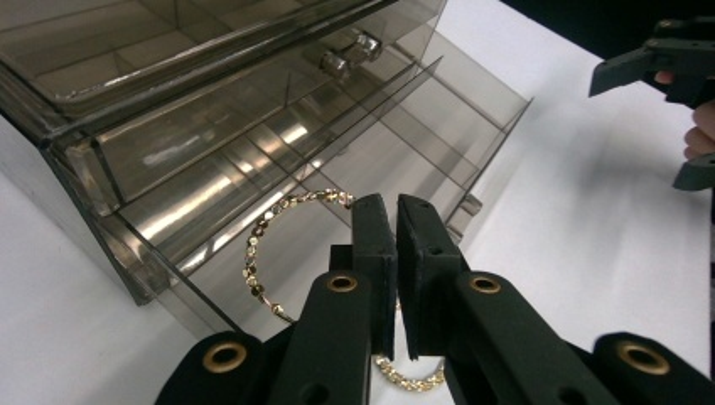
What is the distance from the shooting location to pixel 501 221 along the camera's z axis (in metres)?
0.25

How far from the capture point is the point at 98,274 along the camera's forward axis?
0.544 feet

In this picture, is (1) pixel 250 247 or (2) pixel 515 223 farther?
(2) pixel 515 223

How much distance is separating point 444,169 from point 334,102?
105mm

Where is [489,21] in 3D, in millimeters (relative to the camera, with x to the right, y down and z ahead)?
(153, -211, 422)

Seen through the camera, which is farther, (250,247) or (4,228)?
(4,228)

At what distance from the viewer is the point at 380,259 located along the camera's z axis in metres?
0.07

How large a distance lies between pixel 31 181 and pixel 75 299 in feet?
0.19

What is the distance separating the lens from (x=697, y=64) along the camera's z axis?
242mm

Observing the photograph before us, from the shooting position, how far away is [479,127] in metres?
0.30

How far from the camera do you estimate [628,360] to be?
0.178 feet

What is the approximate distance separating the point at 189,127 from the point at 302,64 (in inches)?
2.12

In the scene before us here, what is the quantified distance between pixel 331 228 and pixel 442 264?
0.14m

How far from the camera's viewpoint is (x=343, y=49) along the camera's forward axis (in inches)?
6.35

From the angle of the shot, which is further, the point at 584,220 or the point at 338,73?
the point at 584,220

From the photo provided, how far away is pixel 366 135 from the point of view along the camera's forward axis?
26.5cm

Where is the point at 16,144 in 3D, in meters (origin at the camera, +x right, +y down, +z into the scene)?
(-0.093, -0.016, 0.099)

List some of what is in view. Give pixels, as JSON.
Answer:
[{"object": "gold bracelet", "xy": [279, 245]}]
